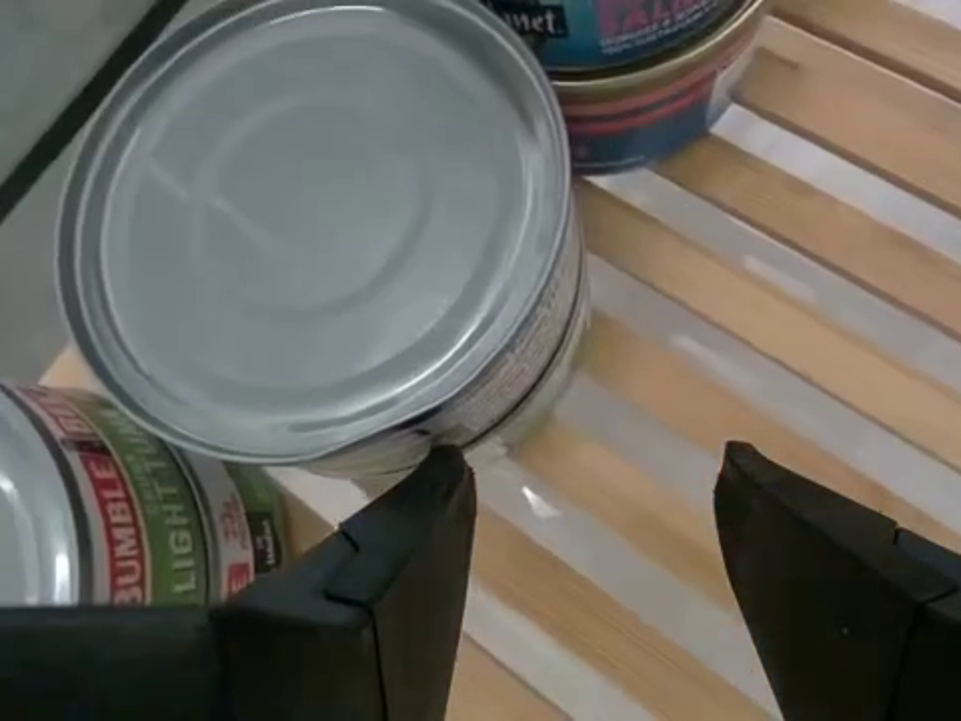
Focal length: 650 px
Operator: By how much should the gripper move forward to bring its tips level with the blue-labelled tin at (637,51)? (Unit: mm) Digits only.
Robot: 36
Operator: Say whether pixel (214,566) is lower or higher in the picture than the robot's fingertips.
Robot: lower
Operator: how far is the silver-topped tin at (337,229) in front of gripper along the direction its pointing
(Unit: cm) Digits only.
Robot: 1.2
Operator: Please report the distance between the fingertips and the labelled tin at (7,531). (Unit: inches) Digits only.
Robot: 3.5
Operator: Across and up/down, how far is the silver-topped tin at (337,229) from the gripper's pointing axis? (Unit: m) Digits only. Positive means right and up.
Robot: [-0.043, 0.040]
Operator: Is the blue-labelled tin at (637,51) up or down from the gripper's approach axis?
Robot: up
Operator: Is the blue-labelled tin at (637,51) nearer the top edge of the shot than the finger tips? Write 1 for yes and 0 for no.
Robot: 1
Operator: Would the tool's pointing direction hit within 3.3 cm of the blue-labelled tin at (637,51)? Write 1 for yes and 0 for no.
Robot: 0
